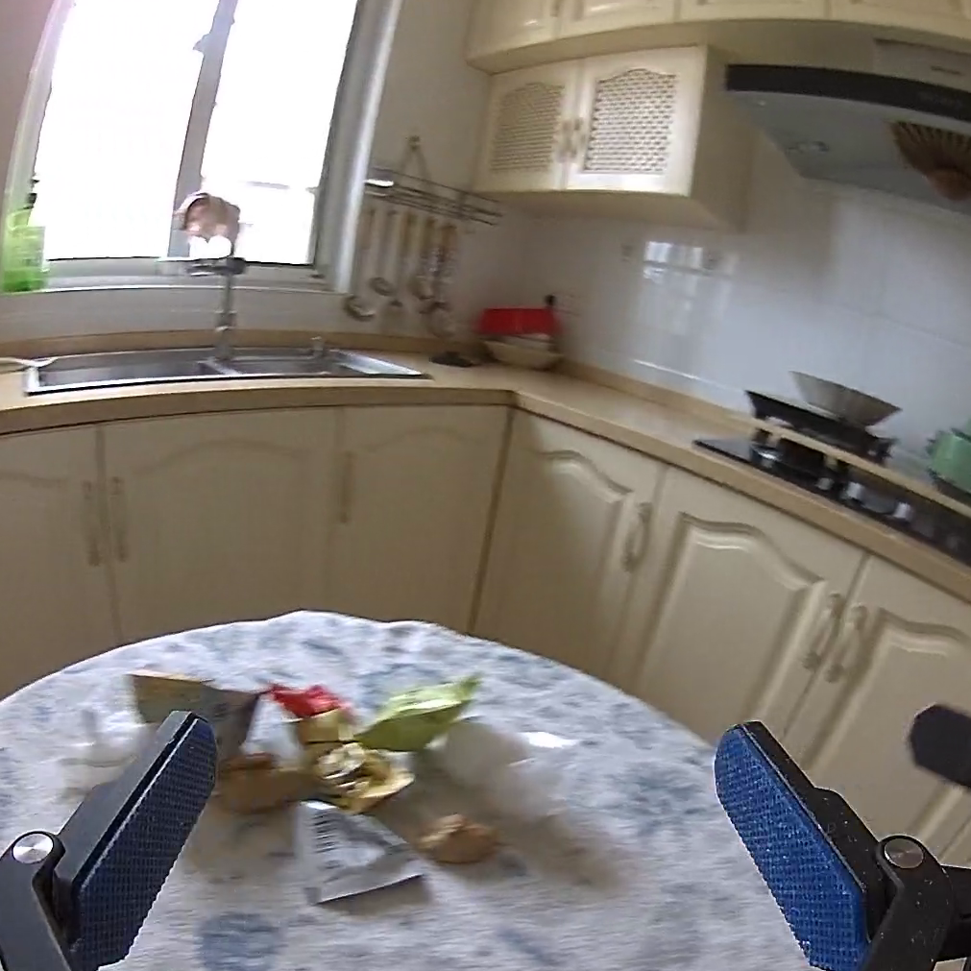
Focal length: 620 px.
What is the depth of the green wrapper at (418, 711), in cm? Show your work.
True span ≈ 3.4 cm
Endpoints: (404, 692), (438, 738)
Apparent span = √((438 - 404)² + (738 - 692)²) = 57 px
Depth = focal length × true span / apparent span = 620 × 3.4 / 57 = 37.0 cm
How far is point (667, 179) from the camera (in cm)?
116.8
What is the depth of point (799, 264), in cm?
123.6
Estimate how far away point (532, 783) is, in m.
0.337
